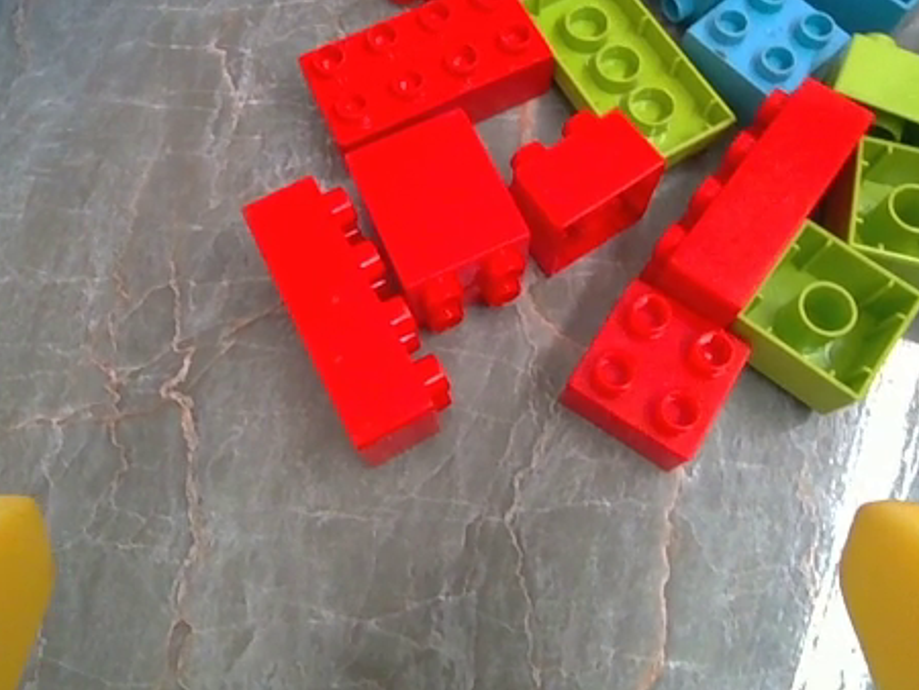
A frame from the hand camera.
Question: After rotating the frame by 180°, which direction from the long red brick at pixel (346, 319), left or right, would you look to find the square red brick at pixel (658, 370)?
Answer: left

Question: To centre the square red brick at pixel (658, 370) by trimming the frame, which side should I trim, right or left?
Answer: left

